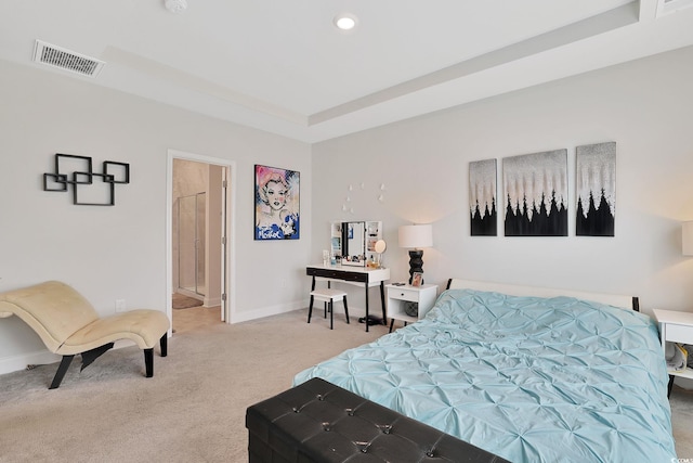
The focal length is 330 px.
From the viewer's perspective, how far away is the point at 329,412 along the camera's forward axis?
1.42m

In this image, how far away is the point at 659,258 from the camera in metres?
2.66

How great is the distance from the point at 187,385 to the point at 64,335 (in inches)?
38.9

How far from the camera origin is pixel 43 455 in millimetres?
1801

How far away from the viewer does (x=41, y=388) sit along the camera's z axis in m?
2.54

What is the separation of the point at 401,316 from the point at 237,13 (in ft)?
10.6

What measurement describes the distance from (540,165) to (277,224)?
338cm

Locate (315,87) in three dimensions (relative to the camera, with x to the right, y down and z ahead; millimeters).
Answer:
(-324, -1511, 3502)

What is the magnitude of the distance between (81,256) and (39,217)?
472 millimetres

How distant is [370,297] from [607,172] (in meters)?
2.93

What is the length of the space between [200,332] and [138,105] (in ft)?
8.62

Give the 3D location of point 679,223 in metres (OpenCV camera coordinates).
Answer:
(2.57, -0.06, 2.58)

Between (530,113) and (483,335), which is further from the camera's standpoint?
(530,113)

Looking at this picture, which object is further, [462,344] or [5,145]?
[5,145]

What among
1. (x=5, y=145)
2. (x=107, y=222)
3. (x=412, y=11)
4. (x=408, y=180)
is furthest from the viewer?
(x=408, y=180)

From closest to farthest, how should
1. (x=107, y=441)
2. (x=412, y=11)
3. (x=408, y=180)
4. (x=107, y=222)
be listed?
(x=107, y=441) < (x=412, y=11) < (x=107, y=222) < (x=408, y=180)

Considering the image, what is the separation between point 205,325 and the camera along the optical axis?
4.29m

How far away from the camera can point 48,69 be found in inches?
118

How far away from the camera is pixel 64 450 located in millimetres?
1848

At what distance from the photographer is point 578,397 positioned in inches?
61.2

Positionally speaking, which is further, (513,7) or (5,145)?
(5,145)

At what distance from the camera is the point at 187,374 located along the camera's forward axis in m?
2.84

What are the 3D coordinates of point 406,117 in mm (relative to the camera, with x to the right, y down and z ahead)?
(743, -1405, 4125)
